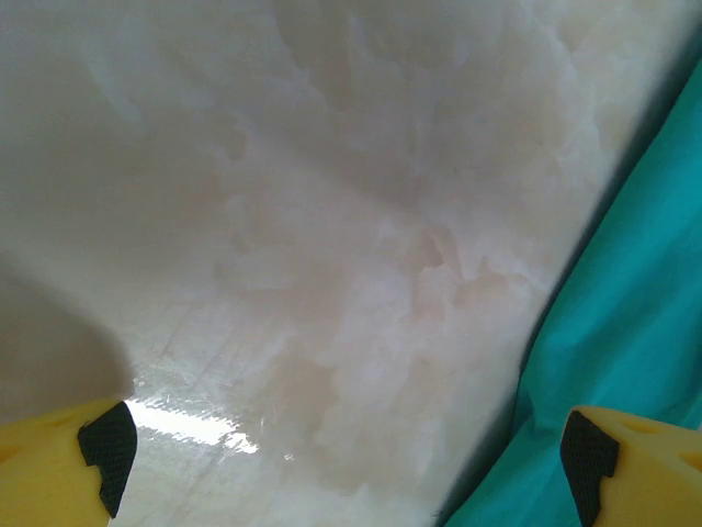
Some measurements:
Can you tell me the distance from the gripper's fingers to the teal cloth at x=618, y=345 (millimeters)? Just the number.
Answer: 133
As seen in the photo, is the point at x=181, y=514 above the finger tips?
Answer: no
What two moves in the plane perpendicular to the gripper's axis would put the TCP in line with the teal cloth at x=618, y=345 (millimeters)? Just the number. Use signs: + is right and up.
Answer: (108, -31)
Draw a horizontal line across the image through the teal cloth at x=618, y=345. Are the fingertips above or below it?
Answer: below
